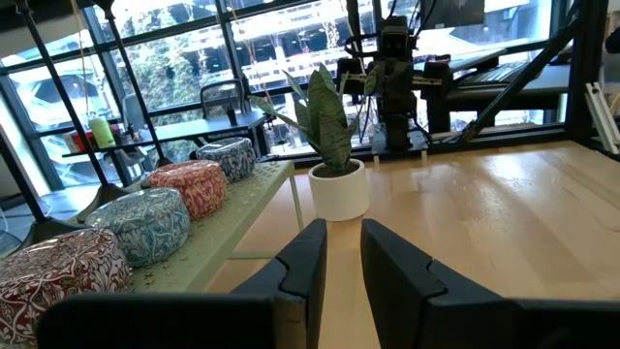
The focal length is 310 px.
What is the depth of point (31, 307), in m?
0.138
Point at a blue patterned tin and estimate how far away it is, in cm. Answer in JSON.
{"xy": [145, 216], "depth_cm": 20.1}
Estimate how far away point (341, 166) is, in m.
0.506
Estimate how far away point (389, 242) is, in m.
0.085
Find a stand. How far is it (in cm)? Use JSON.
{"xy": [107, 192], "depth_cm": 31.5}
